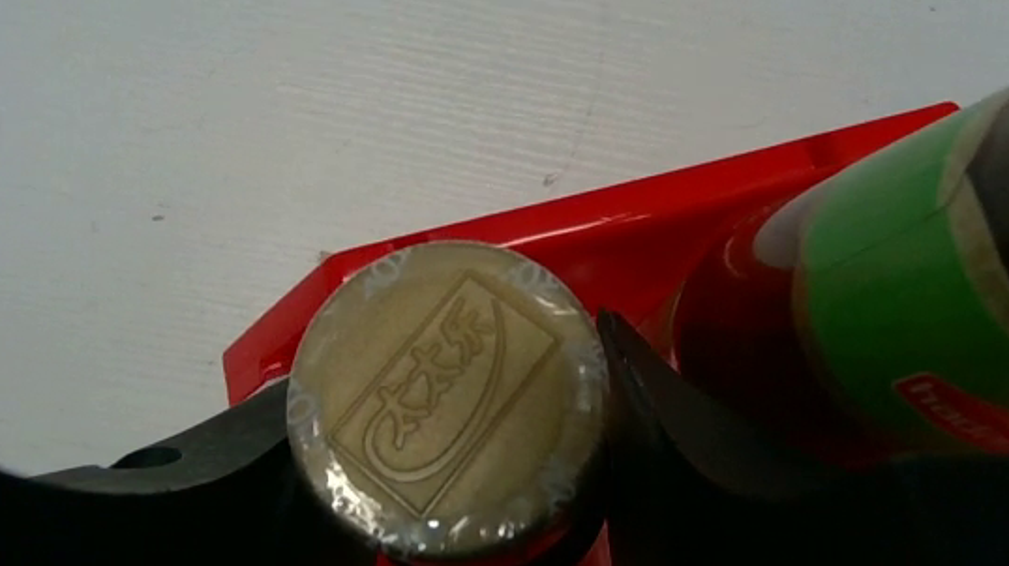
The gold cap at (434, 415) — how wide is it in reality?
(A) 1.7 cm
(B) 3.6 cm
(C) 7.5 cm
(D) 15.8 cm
(B) 3.6 cm
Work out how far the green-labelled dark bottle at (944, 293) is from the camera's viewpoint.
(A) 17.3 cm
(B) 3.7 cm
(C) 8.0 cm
(C) 8.0 cm
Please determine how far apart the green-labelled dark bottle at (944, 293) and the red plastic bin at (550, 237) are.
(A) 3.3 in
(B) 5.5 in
(A) 3.3 in
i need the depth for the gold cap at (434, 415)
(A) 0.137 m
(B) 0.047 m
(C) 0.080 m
(C) 0.080 m
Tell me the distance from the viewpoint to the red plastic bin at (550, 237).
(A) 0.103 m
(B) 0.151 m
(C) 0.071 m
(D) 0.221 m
(B) 0.151 m
